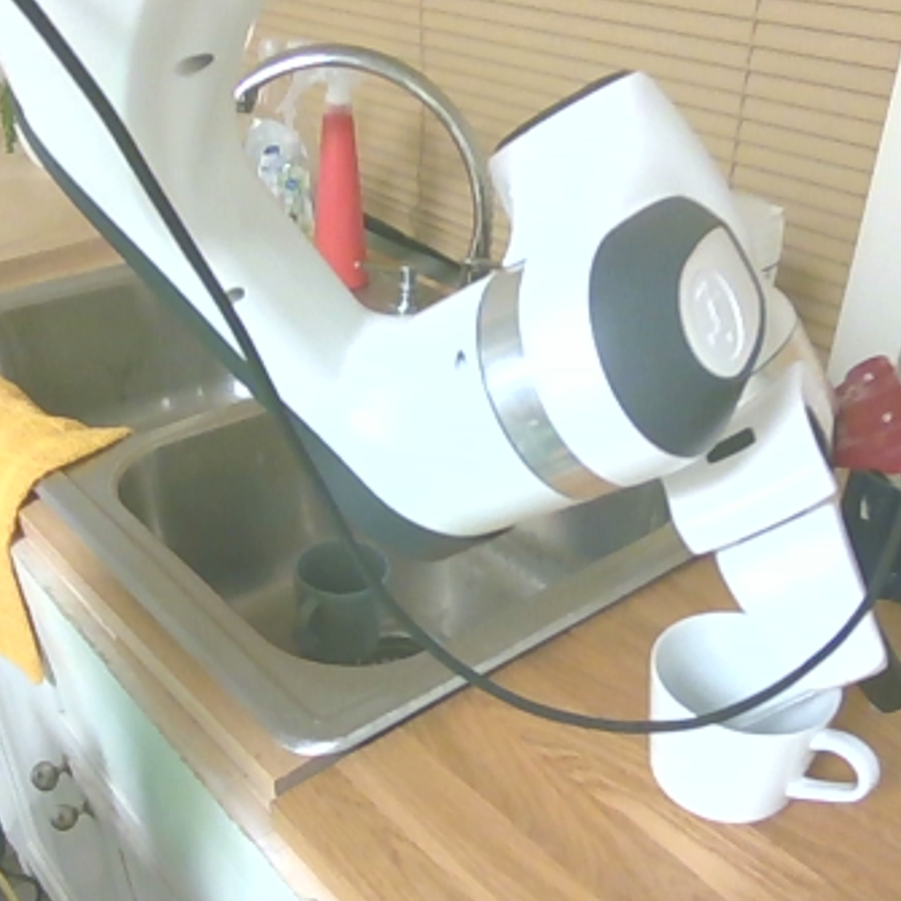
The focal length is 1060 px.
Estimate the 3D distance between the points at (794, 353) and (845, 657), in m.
0.128
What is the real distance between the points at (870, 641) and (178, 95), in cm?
32.2
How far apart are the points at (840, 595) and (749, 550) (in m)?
0.039
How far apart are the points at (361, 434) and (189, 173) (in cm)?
11.5
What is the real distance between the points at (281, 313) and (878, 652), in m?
0.271
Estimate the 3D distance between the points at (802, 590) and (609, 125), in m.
0.194
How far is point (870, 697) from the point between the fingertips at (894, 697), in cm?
2.0
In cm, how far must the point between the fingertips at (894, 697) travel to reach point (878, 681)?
2.7
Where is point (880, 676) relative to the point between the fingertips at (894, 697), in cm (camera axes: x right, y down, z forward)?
-1.6, -1.3, -2.1
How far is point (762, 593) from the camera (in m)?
0.426
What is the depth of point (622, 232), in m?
0.356
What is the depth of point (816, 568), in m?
0.416
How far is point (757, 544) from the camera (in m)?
0.428
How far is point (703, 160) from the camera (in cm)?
41.8
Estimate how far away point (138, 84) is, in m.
0.293
